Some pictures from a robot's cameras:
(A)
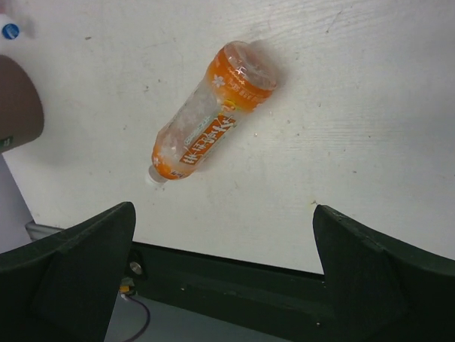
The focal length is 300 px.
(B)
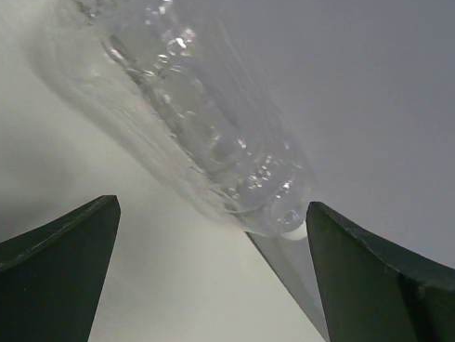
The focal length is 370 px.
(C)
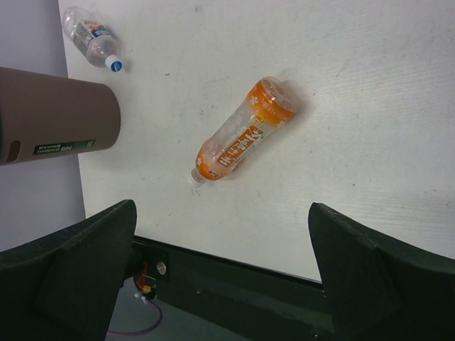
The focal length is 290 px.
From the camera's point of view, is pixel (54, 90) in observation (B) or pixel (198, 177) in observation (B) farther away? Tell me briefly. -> Pixel (198, 177) in observation (B), I'd say.
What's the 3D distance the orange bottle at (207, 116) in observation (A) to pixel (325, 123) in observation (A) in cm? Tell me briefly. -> Straight line: 12.2 centimetres.
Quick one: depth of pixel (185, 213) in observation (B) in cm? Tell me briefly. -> Roughly 21.3 centimetres from the viewpoint.
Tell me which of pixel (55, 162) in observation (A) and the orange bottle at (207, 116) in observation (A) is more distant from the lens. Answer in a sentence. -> Pixel (55, 162) in observation (A) lies farther out.
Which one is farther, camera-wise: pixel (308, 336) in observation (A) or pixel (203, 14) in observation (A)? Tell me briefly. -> Pixel (308, 336) in observation (A), by depth.
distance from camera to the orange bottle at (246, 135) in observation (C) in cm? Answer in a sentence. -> The orange bottle at (246, 135) in observation (C) sits about 40.4 centimetres away.
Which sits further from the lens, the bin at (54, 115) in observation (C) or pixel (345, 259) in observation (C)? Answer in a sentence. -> I'd go with the bin at (54, 115) in observation (C).
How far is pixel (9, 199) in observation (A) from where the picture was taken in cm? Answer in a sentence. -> The camera is 71.1 centimetres from pixel (9, 199) in observation (A).
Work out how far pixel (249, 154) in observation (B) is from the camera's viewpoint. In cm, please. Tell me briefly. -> 19.6 centimetres or so.
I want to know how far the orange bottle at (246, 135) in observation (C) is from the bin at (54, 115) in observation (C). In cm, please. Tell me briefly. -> 35.8 centimetres
